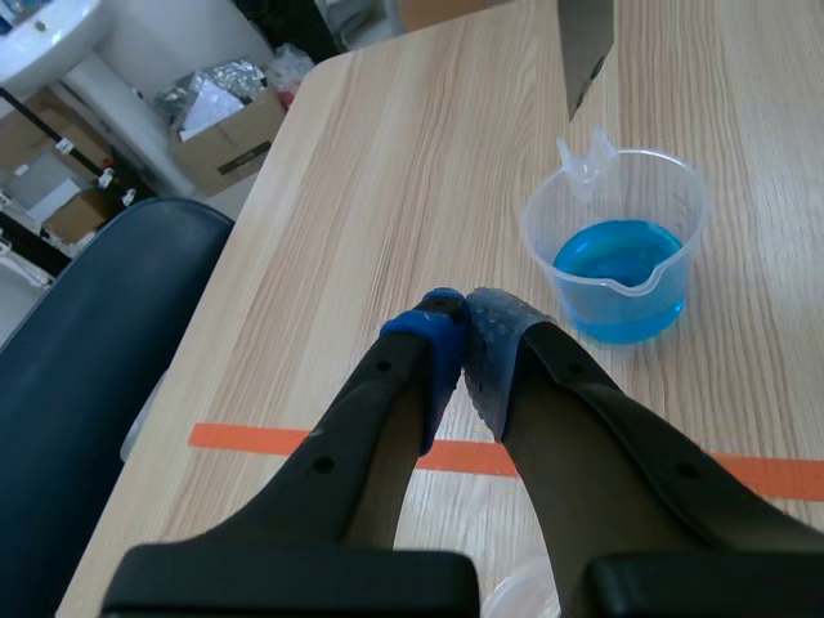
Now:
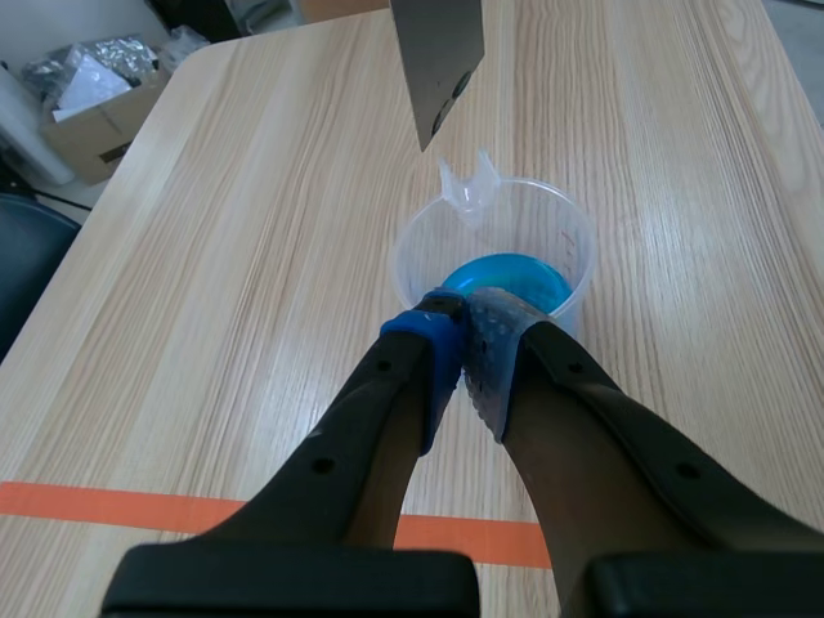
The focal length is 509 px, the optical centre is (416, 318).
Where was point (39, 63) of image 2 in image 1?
[168, 91]
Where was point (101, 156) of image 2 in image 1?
[219, 169]
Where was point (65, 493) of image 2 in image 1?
[245, 431]
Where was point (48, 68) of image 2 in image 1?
[175, 95]
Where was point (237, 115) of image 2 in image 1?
[359, 117]
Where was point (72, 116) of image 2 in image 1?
[195, 135]
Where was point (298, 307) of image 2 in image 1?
[427, 277]
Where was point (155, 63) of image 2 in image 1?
[263, 81]
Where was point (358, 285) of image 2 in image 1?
[480, 256]
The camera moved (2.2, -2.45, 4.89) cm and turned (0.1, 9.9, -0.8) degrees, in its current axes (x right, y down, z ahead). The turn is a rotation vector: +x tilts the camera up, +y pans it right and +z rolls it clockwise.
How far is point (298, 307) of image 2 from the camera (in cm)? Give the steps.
Match in image 1: (427, 277)
Lens distortion: small
With the camera's turn undone = (427, 277) rotated by (-0.1, -9.9, 0.8) degrees = (339, 277)
Shift in x = 339 − 298 = 41 px
Pixels from centre = 339 − 416 = -77 px
Depth = (focal length × move right − pixels from centre × move ahead) / shift = (509 × 2.2 − (-77) × 4.89) / 41 = (1119.8 − (-376.53)) / 41 = 1496.33 / 41 = 36.5 cm
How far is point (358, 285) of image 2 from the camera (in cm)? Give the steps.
Match in image 1: (480, 256)
Lens distortion: small
With the camera's turn undone = (480, 256) rotated by (-0.1, -9.9, 0.8) degrees = (393, 258)
Shift in x = 393 − 358 = 35 px
Pixels from centre = 393 − 416 = -23 px
Depth = (focal length × move right − pixels from centre × move ahead) / shift = (509 × 2.2 − (-23) × 4.89) / 35 = (1119.8 − (-112.47)) / 35 = 1232.27 / 35 = 35.2 cm
